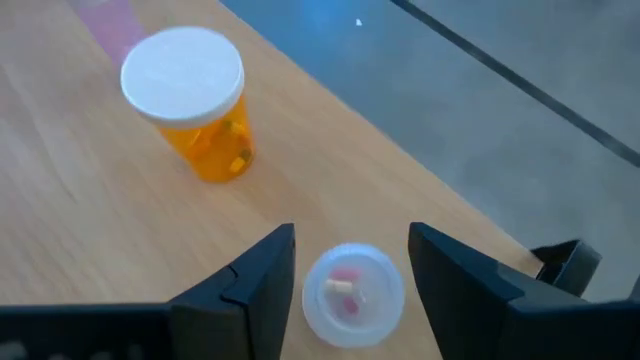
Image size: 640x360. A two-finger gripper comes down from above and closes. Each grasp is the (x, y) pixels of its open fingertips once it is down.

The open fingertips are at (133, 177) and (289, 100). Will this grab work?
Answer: Yes

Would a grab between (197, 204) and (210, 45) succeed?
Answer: Yes

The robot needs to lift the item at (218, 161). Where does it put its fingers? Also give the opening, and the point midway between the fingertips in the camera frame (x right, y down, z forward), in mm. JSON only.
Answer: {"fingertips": [[130, 145], [270, 89]], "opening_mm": 67, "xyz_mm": [-57, -30, 150]}

